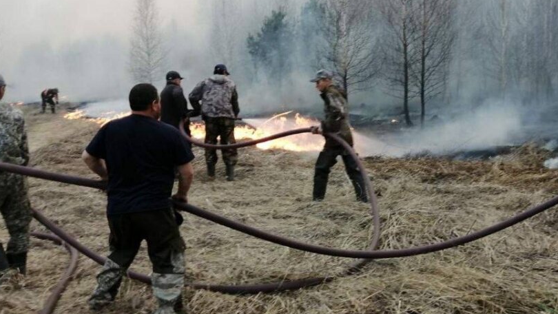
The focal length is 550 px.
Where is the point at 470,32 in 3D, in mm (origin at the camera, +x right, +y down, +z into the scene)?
(12011, -7825, 34079)

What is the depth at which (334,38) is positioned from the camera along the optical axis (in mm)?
27974

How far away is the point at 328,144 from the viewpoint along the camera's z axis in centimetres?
692

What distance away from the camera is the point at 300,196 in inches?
303

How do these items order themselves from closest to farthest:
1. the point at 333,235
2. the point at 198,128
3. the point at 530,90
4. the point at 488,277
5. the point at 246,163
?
the point at 488,277 → the point at 333,235 → the point at 246,163 → the point at 198,128 → the point at 530,90

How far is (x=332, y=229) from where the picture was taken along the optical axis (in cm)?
569

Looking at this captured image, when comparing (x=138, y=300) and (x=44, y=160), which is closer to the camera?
(x=138, y=300)

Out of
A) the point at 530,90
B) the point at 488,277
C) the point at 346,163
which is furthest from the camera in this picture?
the point at 530,90

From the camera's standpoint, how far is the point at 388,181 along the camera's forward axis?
8393 mm

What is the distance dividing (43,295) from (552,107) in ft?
101

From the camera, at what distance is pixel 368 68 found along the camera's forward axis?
3161 centimetres

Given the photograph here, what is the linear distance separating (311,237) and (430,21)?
2298 centimetres

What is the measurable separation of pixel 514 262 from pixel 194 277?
8.34ft

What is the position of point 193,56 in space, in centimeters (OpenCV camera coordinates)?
(-674, -795, 4496)

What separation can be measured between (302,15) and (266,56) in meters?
3.85

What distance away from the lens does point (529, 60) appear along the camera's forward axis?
3184 cm

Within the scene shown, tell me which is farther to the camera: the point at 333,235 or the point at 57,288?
the point at 333,235

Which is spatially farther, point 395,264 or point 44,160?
point 44,160

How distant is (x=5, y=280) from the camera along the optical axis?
4.44m

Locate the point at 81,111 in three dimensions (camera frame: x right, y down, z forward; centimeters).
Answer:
(-1159, -270, 3397)

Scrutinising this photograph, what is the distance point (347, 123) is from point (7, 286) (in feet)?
14.2

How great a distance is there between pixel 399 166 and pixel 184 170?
727 cm

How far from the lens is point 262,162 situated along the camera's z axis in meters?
11.4
